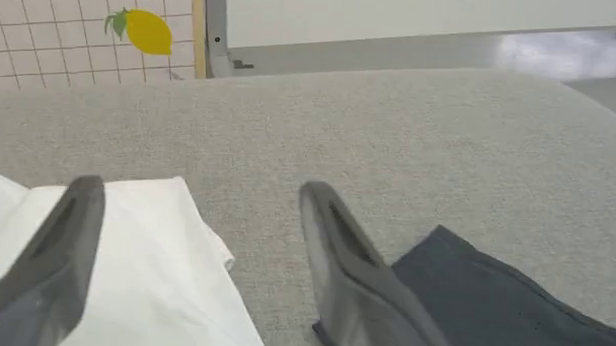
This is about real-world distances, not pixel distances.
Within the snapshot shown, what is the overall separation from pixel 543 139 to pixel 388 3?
79.9 centimetres

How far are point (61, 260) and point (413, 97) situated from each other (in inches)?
13.99

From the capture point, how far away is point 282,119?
1.173ft

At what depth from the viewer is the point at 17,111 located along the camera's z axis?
338mm

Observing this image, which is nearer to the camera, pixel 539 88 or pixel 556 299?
pixel 556 299

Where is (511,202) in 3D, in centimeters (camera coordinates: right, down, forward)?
(11.0, 1.6, 31.4)

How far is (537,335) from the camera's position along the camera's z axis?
0.796ft

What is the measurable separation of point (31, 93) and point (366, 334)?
0.373m

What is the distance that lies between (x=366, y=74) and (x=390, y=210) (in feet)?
0.562

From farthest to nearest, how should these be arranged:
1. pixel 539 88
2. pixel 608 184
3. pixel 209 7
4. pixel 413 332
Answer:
pixel 209 7
pixel 539 88
pixel 608 184
pixel 413 332

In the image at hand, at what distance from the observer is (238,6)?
1.029 metres

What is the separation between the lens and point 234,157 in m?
0.316

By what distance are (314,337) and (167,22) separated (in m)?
0.738

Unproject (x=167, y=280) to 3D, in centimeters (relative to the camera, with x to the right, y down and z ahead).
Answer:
(-5.9, 4.7, 21.0)

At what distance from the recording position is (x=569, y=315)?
0.832ft

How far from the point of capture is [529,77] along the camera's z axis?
1.500ft

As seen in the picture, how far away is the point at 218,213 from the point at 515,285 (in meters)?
0.144

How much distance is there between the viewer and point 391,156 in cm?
33.5

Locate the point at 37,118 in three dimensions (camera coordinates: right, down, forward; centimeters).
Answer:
(-19.6, -3.9, 33.2)

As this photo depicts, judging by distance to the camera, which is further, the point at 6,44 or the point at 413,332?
the point at 6,44

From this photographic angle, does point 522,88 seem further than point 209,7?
No

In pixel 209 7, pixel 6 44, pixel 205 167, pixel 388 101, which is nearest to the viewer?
pixel 205 167

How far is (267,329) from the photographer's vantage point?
0.723ft
